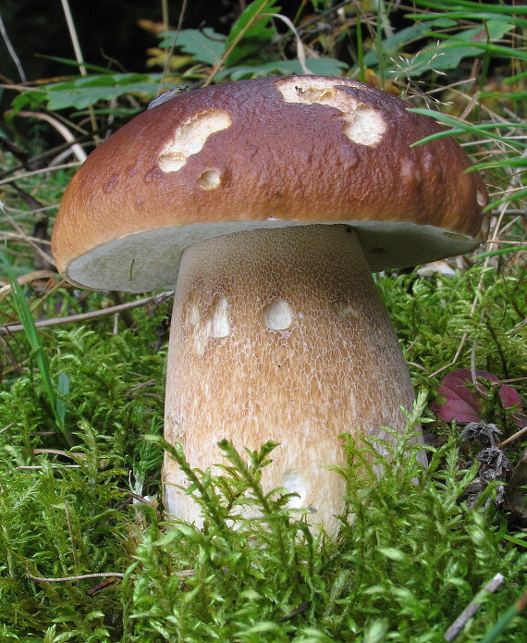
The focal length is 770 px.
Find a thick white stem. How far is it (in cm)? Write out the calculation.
Position in the image: (280, 359)
Opposite edges: (269, 487), (291, 228)
Size in pixels = sqrt((291 - 269)^2 + (487 - 228)^2) = 260 px
Real size ≈ 8.2 cm
Depth = focal length * real size / size in pixels = 770 * 8.2 / 260 = 24.3 cm
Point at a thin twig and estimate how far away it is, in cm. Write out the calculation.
Position in the image: (76, 577)
Opposite edges: (30, 579), (124, 574)
Size in pixels = sqrt((124 - 30)^2 + (579 - 574)^2) = 94 px
Real size ≈ 2.7 cm
Depth = focal length * real size / size in pixels = 770 * 2.7 / 94 = 22.1 cm
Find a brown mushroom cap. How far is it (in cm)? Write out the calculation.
Position in the image: (266, 179)
Opposite edges: (63, 198), (466, 161)
Size in pixels = sqrt((466 - 63)^2 + (198 - 161)^2) = 405 px
Real size ≈ 11.5 cm
Depth = focal length * real size / size in pixels = 770 * 11.5 / 405 = 21.9 cm
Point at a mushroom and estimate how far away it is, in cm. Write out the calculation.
Position in the image: (274, 261)
Opposite edges: (270, 80), (292, 505)
Size in pixels = sqrt((292 - 270)^2 + (505 - 80)^2) = 426 px
Real size ≈ 12.9 cm
Depth = focal length * real size / size in pixels = 770 * 12.9 / 426 = 23.3 cm
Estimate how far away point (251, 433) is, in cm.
23.3
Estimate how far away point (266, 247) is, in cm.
24.8
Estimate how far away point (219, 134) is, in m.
0.22
